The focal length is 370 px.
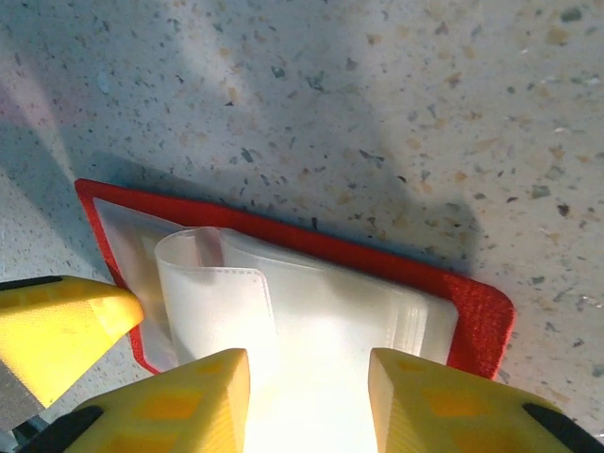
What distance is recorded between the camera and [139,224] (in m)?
0.146

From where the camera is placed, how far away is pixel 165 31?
0.376 feet

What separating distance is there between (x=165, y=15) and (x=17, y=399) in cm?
16.3

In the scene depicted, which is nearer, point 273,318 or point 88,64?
point 273,318

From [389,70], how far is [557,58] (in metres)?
0.032

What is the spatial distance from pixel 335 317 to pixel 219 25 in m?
0.089

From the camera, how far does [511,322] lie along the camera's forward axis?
0.085 meters

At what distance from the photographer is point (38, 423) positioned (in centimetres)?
37.1

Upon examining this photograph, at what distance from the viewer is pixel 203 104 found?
0.116 m

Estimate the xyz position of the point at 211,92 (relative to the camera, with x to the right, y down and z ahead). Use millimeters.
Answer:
(-28, -42, 112)

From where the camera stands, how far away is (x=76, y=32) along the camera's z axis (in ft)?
0.453

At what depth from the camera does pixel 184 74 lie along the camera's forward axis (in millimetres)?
116

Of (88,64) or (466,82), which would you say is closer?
(466,82)

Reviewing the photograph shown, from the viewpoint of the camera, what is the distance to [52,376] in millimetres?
160

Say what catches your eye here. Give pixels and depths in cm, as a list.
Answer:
- glare-washed sleeve (311,302): 10.8 cm

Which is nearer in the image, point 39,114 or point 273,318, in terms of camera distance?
point 273,318

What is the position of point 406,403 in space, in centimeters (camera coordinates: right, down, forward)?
(1.8, 3.0, 6.4)

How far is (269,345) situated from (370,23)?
9.8 centimetres
